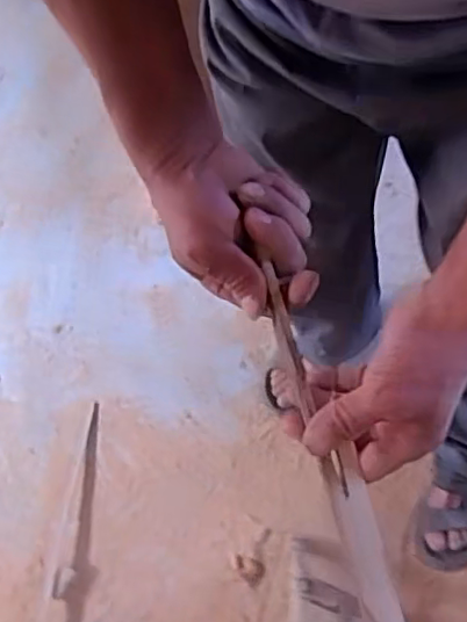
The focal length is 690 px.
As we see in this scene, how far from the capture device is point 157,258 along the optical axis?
1389 mm

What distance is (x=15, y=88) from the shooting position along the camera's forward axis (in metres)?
1.589

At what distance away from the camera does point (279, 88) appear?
1.949 ft

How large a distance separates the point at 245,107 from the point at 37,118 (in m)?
1.035

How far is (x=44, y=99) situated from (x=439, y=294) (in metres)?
1.343

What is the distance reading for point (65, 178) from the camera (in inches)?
58.50

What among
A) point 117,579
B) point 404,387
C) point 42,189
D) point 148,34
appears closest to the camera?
point 404,387

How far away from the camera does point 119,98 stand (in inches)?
18.04

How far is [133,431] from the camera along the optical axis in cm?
125.3

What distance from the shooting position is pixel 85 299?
137.5cm

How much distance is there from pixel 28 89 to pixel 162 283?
0.565m

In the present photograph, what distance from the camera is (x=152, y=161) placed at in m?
0.470

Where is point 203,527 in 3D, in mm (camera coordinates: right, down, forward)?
(-46, 363, 1156)

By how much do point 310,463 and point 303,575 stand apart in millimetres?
216

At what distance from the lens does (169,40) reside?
46.9cm

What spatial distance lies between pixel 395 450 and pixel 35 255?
3.702 ft

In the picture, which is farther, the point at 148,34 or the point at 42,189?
the point at 42,189

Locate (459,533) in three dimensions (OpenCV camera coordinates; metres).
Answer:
(0.343, 0.338, 1.012)

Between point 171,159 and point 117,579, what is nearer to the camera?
point 171,159

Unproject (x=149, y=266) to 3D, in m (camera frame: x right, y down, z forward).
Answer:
(-0.160, -0.086, 1.389)

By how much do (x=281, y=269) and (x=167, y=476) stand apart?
0.807m

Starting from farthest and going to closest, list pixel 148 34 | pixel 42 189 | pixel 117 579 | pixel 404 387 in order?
1. pixel 42 189
2. pixel 117 579
3. pixel 148 34
4. pixel 404 387
